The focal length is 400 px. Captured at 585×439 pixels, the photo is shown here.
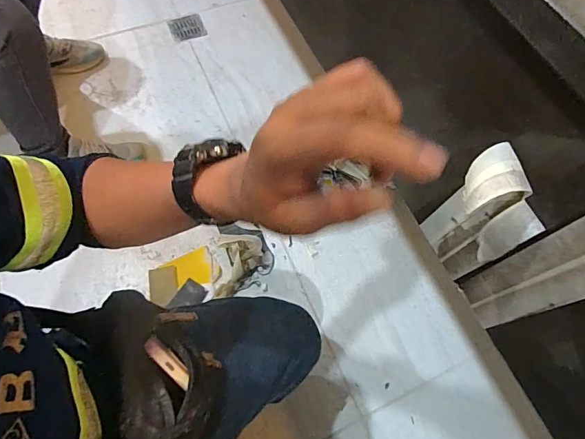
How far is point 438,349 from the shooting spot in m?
0.883

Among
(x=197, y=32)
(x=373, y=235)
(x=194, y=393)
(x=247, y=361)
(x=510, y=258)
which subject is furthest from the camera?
(x=197, y=32)

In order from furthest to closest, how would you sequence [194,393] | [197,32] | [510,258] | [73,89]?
[197,32]
[73,89]
[194,393]
[510,258]

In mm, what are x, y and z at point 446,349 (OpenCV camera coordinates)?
(333, 277, 885)

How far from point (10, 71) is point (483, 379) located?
3.453ft

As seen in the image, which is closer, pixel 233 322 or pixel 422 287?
pixel 233 322

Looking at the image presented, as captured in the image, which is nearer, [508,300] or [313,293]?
[508,300]

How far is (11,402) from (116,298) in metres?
0.213

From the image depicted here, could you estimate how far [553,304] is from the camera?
0.224 m

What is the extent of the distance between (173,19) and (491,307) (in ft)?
4.187

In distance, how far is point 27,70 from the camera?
0.655 meters

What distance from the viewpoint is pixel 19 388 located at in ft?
0.873

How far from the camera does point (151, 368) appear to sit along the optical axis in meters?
0.382

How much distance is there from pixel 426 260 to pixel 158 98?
82.5cm

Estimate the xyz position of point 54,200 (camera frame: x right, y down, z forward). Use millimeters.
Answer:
(-198, -16, 335)

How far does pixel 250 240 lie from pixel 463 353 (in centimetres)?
51.6

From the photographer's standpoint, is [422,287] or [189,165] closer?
[189,165]

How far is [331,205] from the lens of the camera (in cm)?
20.8

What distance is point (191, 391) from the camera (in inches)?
14.83

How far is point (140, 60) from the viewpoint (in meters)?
1.158

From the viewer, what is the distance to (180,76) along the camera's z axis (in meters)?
1.144

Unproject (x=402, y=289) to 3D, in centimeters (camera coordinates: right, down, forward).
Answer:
(25.0, 15.5, 92.4)

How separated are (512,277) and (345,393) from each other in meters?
0.676
